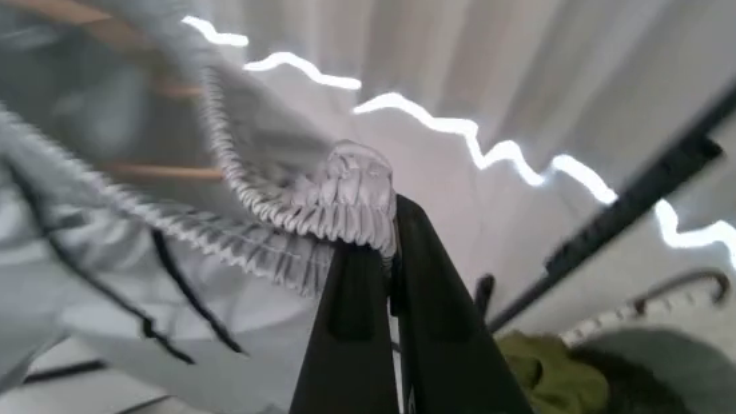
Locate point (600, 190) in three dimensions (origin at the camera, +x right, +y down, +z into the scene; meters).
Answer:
(0.672, -0.048, 1.285)

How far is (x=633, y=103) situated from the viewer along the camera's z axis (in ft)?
3.504

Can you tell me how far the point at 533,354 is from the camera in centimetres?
55.8

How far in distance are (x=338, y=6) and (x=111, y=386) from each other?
111.5 cm

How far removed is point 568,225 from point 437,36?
0.625 m

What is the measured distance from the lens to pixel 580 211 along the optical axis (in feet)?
4.068

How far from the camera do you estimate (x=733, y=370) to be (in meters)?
0.756

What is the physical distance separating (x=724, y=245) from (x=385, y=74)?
3.495 feet

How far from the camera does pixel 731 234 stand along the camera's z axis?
3.958ft

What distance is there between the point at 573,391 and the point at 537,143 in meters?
0.856

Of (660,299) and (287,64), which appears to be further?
(287,64)

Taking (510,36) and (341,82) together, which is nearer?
(510,36)

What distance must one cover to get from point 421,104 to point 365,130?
192mm

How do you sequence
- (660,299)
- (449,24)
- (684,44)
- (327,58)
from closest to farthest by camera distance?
(660,299) → (684,44) → (449,24) → (327,58)

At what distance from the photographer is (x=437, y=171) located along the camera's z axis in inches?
50.14

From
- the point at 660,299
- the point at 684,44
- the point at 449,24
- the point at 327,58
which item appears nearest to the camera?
the point at 660,299

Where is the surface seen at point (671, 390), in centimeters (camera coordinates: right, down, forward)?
(60.2, 36.6, 87.0)

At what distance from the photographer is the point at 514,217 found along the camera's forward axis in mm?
1218

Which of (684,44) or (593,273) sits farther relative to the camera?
(593,273)

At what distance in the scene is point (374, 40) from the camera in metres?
1.234

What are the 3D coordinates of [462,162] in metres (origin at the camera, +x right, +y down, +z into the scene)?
(0.277, -0.131, 1.296)

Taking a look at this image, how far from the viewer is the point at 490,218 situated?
120.7cm

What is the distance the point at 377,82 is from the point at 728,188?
96.1cm
